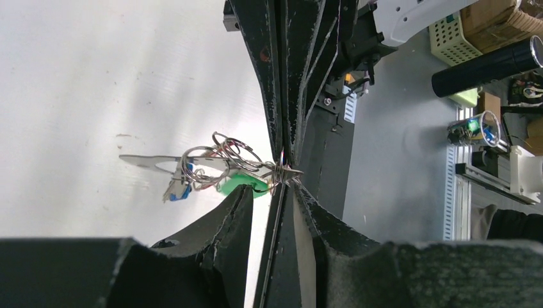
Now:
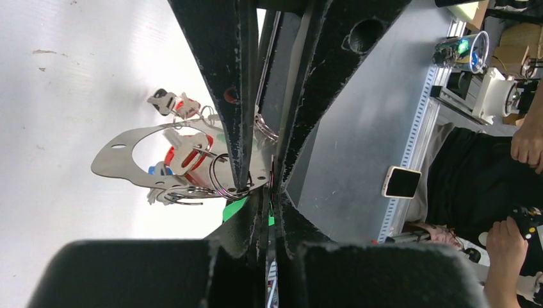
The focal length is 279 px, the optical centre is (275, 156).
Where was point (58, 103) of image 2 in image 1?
[125, 173]
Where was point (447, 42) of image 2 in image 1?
[457, 123]
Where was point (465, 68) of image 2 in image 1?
[482, 143]
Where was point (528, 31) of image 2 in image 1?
out of view
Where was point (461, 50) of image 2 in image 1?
[472, 128]
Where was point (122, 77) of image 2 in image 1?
[175, 154]
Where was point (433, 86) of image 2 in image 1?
[456, 164]
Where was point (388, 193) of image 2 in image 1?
hidden
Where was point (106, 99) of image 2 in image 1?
[161, 170]
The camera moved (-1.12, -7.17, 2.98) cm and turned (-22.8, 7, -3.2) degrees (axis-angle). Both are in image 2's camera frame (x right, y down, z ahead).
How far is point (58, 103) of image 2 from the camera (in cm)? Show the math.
Same point in image 1: (125, 173)
Lens distortion: small
Without the rotation = (125, 173) rotated by (22.8, -7, 3.2) degrees = (68, 44)
Shift in y = 44 − 103 = -59 px
Pixels from centre = 44 − 156 = -112 px
Depth = (focal length × move down − pixels from centre × move ahead) ÷ shift = (279 × (-7.17) − (-112) × 2.98) ÷ (-59) = (-2000.43 − (-333.76)) ÷ (-59) = -1666.67 ÷ (-59) = 28.2 cm
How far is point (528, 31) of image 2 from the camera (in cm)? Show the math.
Same point in image 1: out of view, so can't triangulate
Depth ≈ 295.5 cm
